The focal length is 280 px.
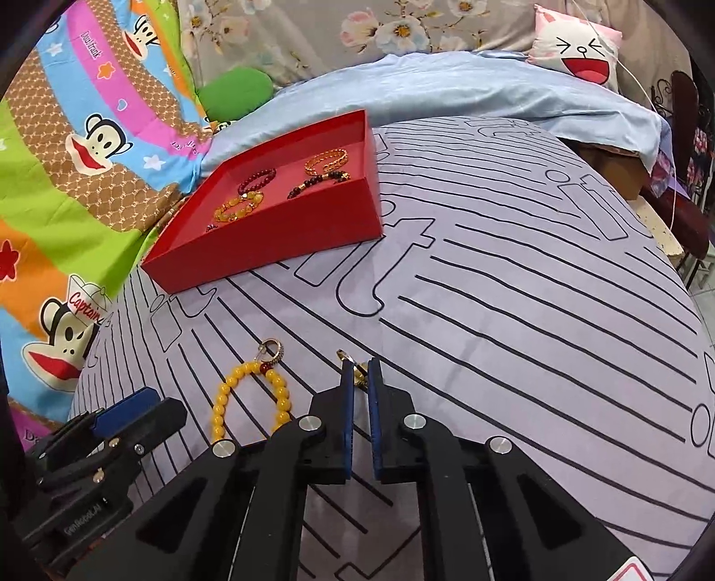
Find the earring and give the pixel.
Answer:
(355, 368)

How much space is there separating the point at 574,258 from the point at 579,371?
7.8 centimetres

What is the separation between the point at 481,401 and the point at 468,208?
14.6 cm

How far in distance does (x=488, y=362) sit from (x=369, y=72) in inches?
41.60

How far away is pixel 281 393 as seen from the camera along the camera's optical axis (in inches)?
5.65

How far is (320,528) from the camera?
0.096 meters

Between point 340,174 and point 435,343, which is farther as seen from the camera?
point 340,174

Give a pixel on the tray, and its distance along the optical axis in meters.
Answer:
(277, 242), 0.200 meters

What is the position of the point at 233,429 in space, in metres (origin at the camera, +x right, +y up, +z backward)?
(-0.076, -0.077, -0.141)

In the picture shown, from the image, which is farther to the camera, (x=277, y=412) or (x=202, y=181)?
(x=202, y=181)

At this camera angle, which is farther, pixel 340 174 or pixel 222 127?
pixel 222 127

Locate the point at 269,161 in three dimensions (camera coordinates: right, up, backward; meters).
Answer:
(-0.137, 0.213, -0.368)

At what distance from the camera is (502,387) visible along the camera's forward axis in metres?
0.114

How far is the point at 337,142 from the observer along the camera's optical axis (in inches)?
13.78

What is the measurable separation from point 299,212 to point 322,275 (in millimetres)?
47

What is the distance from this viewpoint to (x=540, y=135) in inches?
10.20

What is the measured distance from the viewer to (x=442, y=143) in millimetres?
284

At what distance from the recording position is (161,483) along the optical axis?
0.123 m

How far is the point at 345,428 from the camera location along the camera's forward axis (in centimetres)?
7.9

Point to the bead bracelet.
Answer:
[250,393]
